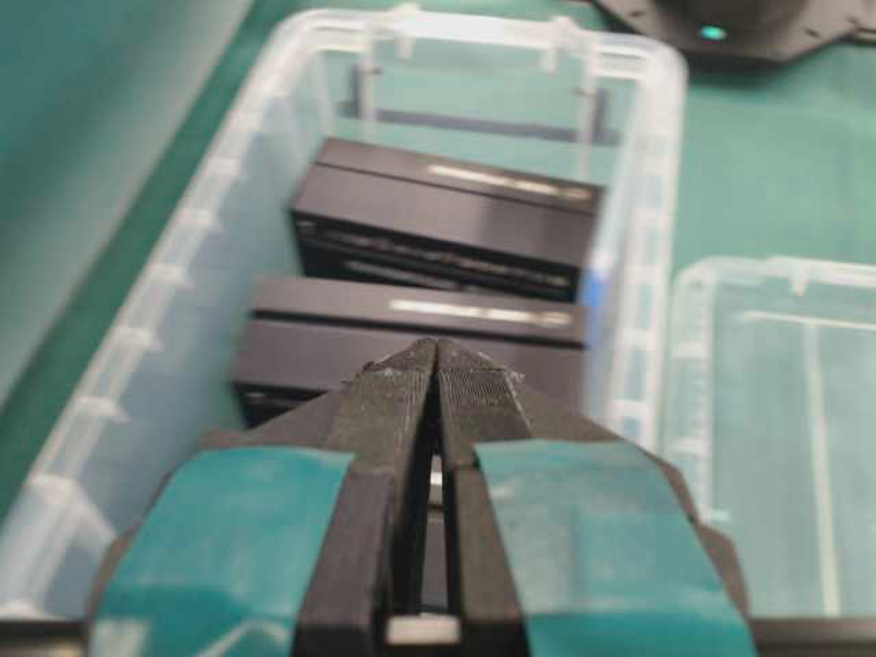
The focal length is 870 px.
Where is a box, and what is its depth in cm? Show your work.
Pixel: (385, 215)
Endpoints: (293, 201), (586, 253)
Apparent size = sqrt((586 - 293)^2 + (253 - 201)^2) = 298 px
True size ≈ 13.2 cm
Depth = focal length * true size / apparent size = 870 * 13.2 / 298 = 38.5 cm
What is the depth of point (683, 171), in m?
0.579
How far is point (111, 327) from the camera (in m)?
0.507
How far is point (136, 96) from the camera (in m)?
0.560
